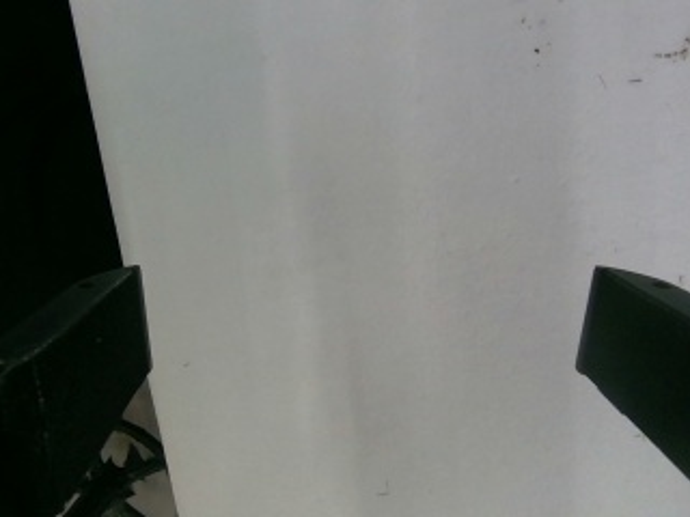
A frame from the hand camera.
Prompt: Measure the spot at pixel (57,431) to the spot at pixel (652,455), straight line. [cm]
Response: approx 24.3 centimetres

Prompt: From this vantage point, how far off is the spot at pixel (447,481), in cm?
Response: The spot at pixel (447,481) sits about 21.8 centimetres away.

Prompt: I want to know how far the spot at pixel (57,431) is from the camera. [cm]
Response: Somewhere near 6.4 centimetres.

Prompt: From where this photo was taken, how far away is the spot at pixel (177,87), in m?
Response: Approximately 0.192 metres.

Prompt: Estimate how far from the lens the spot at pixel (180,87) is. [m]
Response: About 0.192 metres from the camera.

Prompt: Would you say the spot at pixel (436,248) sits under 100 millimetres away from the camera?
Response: No

